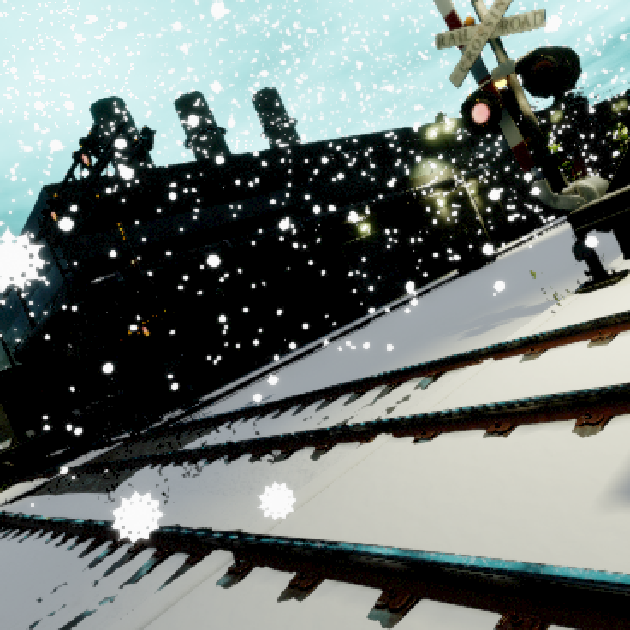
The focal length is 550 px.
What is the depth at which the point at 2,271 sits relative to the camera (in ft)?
5.36

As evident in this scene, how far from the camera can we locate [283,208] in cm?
3073

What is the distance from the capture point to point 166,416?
73.0 feet

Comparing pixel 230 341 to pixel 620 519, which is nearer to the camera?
pixel 620 519

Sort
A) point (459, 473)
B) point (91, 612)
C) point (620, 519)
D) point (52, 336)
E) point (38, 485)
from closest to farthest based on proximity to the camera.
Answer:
point (620, 519), point (459, 473), point (91, 612), point (38, 485), point (52, 336)

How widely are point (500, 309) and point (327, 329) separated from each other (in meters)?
18.1

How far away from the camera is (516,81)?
858cm

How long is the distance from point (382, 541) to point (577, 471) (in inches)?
50.4

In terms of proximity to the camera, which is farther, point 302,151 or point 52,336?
point 302,151

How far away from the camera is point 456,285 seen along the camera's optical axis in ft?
90.0

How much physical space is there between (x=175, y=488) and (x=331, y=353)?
1221cm

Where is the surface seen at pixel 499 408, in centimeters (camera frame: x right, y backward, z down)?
(154, -452, 77)

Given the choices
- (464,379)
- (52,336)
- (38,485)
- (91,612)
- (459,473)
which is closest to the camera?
(459,473)

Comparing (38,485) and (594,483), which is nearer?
(594,483)

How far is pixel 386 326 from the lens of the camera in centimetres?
2207

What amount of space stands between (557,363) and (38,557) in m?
7.51

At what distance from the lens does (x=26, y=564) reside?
8.07 meters

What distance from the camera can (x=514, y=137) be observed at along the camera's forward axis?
894 centimetres

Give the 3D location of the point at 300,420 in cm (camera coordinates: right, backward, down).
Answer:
(-23, -959, 180)

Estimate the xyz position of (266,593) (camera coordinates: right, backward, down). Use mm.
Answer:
(-300, -3591, 1764)

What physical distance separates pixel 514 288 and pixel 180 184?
1814 cm

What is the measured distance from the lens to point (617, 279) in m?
8.29

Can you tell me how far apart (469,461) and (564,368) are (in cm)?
179
